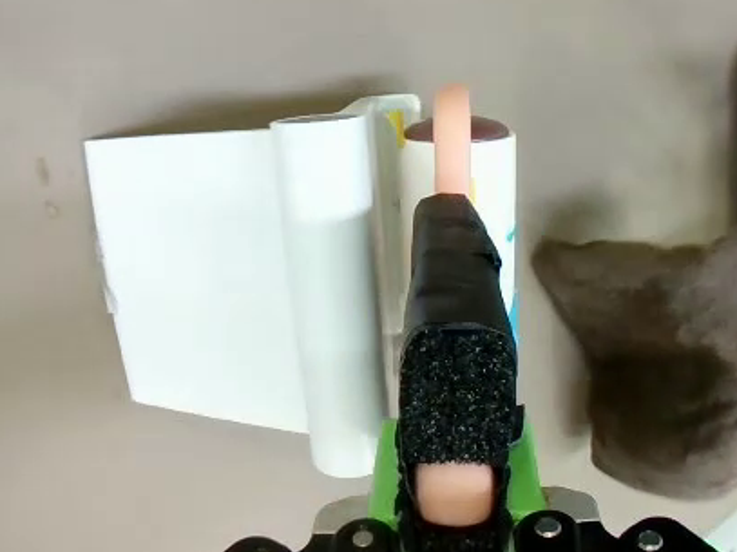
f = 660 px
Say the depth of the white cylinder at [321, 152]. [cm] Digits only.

16.6

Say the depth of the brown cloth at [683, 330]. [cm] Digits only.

29.2

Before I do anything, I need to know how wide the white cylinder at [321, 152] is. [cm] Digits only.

2.4

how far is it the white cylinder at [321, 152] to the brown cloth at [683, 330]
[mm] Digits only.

210

